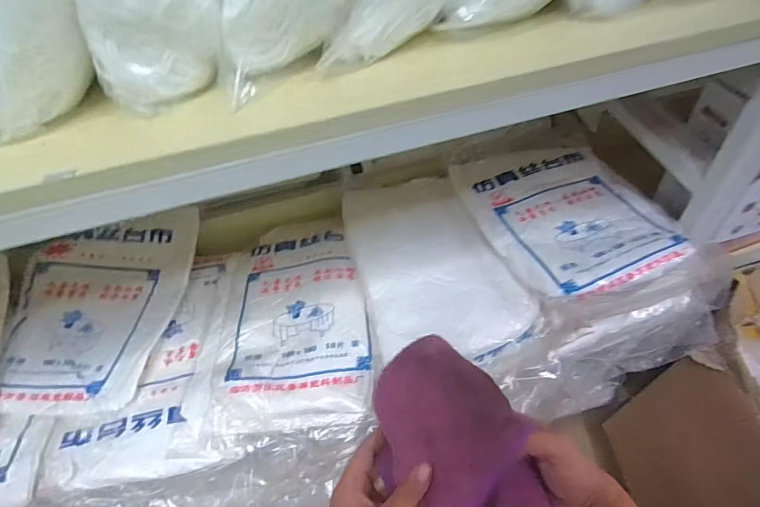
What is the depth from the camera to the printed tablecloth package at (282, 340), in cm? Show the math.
Edges: (294, 224), (294, 429)
Physical span across the line of sight ~ 28.6 cm
Apparent span = 429 - 224 = 205 px
Focal length ~ 430 px
Distance from the camera = focal length * physical span / apparent span = 430 * 28.6 / 205 = 60.0 cm
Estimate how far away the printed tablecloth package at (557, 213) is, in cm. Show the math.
Edges: (450, 167), (693, 251)
Physical span across the line of sight ~ 37.2 cm
Apparent span = sqrt((693 - 450)**2 + (251 - 167)**2) = 257 px
Distance from the camera = focal length * physical span / apparent span = 430 * 37.2 / 257 = 62.2 cm
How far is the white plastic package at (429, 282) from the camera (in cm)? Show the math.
Edges: (366, 303), (538, 303)
Physical span across the line of sight ~ 24.6 cm
Apparent span = 538 - 366 = 172 px
Distance from the camera = focal length * physical span / apparent span = 430 * 24.6 / 172 = 61.5 cm
